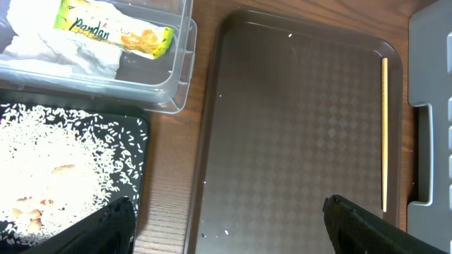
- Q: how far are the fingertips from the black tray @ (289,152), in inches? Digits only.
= 9.9
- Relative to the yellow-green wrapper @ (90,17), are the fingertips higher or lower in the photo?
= lower
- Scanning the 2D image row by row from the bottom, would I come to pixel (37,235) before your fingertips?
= yes
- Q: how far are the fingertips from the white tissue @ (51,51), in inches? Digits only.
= 11.7
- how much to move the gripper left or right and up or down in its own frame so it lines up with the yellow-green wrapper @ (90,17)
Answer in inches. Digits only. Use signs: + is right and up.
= -6.8, 2.8
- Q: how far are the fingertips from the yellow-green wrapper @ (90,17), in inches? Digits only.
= 12.2
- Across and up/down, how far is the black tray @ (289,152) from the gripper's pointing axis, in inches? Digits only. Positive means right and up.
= 3.5, -4.1
